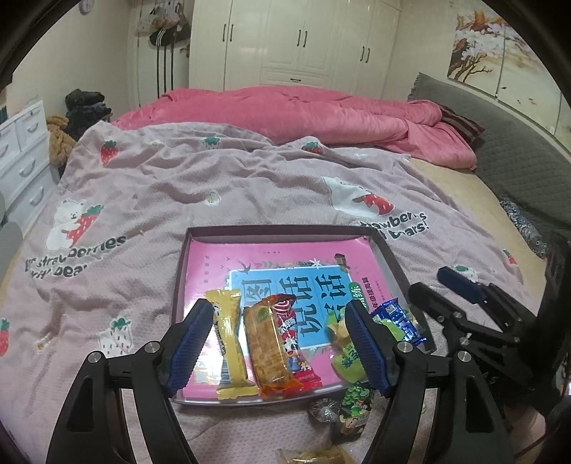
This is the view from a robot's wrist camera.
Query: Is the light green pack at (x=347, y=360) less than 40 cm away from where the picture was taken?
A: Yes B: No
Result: A: Yes
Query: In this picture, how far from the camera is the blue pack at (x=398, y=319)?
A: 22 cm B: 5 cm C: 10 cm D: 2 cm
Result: A: 22 cm
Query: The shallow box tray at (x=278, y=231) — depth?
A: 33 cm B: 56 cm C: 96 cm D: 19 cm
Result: A: 33 cm
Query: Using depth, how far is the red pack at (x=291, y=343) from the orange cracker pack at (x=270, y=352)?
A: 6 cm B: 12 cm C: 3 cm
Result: C: 3 cm
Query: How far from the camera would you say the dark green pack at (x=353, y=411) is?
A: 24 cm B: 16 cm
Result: B: 16 cm
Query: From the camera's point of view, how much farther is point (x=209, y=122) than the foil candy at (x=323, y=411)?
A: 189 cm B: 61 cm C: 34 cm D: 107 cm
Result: C: 34 cm
